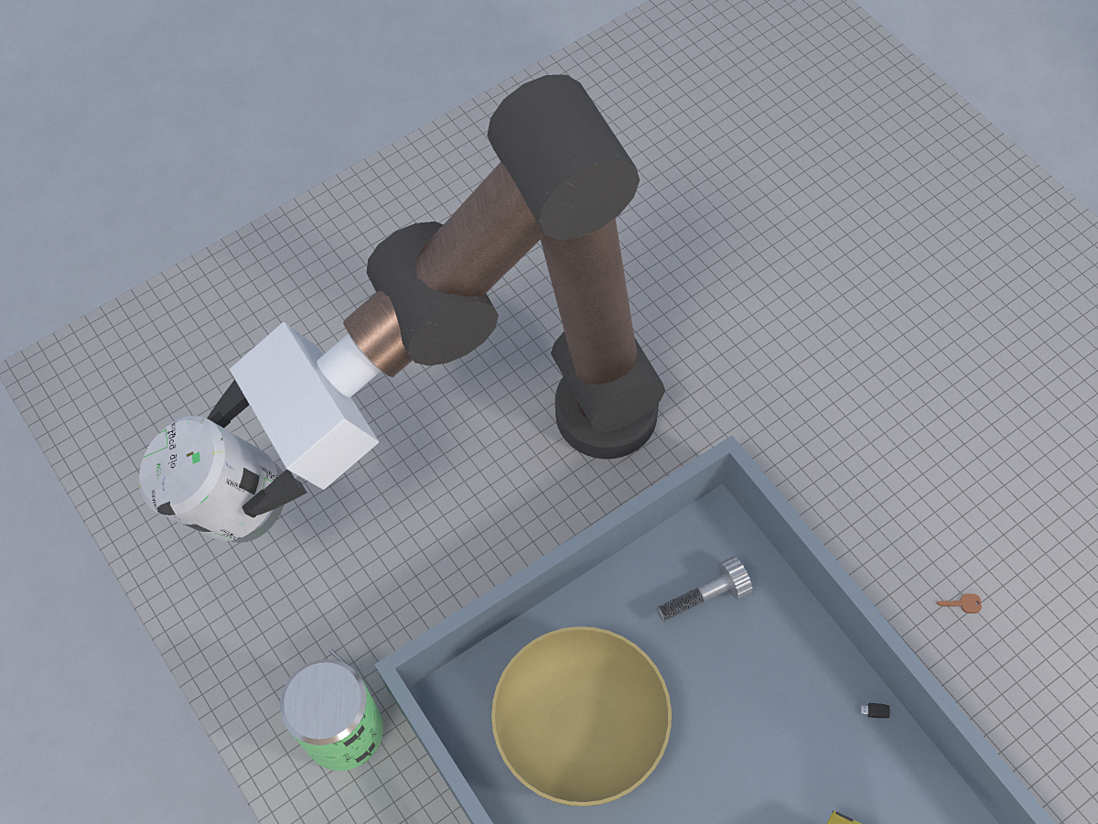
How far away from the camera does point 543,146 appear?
0.904m

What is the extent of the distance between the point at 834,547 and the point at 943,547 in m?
0.107

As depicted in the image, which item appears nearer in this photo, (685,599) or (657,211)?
(685,599)

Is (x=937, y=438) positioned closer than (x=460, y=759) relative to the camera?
No

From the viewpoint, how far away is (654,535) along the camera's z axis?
127.9 cm

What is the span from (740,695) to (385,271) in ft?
1.680

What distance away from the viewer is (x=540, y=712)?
1.195 m

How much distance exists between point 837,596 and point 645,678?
0.193m

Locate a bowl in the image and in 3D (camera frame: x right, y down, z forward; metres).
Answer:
(581, 716), at (0.030, 0.280, 1.194)

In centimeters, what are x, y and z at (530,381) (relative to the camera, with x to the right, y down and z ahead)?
(-2.0, -3.2, 136.5)

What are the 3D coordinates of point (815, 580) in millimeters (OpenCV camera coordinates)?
(251, 158, 1219)

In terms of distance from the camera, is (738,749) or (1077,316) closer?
(738,749)

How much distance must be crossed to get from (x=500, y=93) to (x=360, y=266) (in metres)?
0.287

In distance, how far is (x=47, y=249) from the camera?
2275 millimetres

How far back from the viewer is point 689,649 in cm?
122.4

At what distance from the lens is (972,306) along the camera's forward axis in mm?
1393

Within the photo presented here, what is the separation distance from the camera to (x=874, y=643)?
1.175 metres

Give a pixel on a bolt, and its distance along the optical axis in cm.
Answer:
[707,590], 122.3 cm

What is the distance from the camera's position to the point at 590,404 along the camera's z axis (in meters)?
1.227
